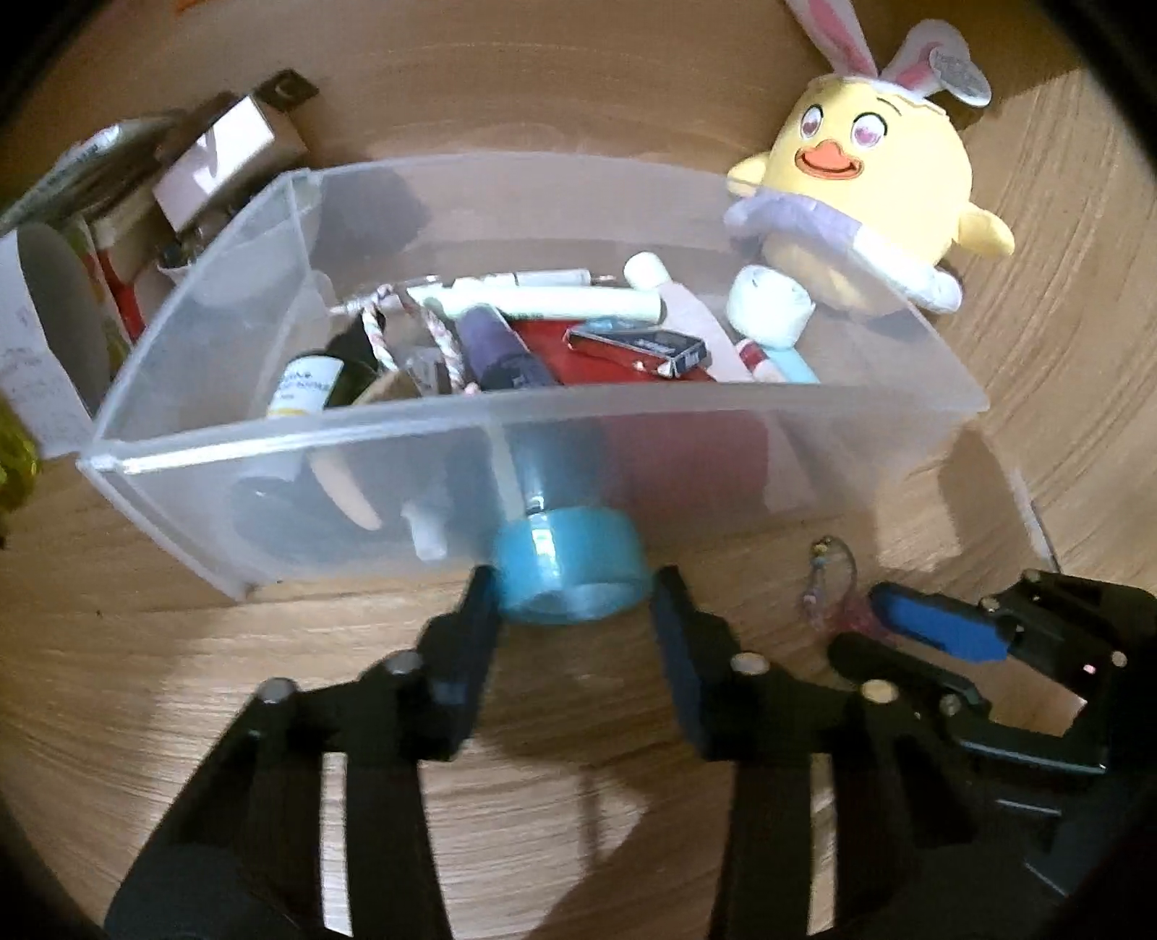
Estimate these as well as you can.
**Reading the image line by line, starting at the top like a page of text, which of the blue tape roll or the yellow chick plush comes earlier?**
the yellow chick plush

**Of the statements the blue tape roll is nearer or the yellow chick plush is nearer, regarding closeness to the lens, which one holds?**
the blue tape roll is nearer

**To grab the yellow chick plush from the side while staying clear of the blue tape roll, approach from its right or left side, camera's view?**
right

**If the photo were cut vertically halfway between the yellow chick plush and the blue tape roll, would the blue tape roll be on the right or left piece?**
left

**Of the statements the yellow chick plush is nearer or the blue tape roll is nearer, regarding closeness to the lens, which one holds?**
the blue tape roll is nearer

